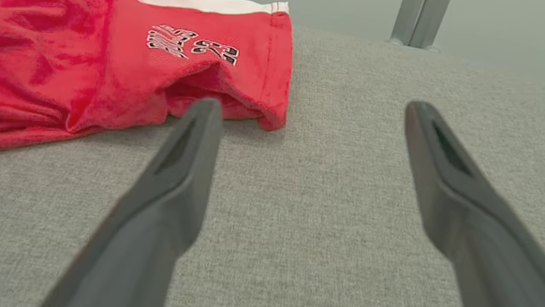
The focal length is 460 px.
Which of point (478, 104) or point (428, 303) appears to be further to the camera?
point (478, 104)

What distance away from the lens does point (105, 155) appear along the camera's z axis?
269mm

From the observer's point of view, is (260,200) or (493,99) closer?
(260,200)

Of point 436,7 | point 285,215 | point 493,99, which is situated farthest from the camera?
point 436,7

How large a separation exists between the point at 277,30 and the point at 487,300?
1.026 ft

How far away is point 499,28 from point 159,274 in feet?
2.605

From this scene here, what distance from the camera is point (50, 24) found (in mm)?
295

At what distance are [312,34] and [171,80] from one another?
226 mm

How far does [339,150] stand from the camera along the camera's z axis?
297 millimetres

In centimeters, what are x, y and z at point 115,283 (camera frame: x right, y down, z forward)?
(-2.2, 1.8, 6.8)

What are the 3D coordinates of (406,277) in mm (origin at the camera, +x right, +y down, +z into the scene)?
(68, 61, 235)

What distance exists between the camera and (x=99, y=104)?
0.854 ft

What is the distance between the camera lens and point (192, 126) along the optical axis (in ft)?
0.309

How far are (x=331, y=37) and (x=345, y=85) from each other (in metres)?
0.090

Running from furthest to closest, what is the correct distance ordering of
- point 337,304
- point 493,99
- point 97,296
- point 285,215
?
point 493,99, point 285,215, point 337,304, point 97,296

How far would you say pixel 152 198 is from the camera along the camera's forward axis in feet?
0.258

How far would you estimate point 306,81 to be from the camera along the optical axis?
1.164 feet

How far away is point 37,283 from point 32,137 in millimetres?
87

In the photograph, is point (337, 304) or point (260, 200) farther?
point (260, 200)

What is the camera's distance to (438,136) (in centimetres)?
9.1

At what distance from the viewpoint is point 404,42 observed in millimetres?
757

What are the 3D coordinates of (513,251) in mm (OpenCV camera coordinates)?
(36, 14, 68)
